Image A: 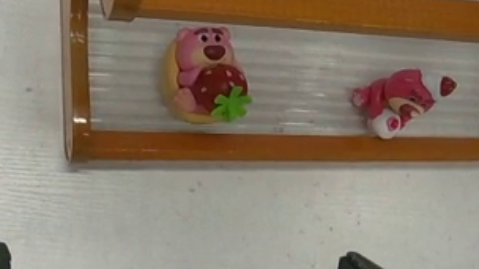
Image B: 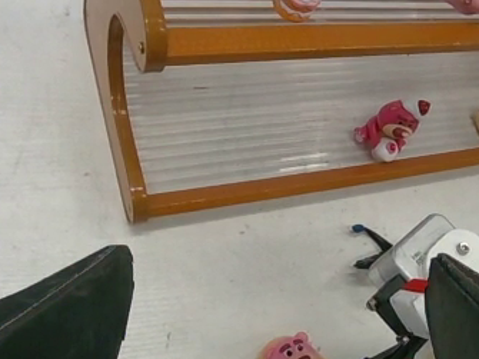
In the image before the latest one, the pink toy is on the right.
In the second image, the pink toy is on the right.
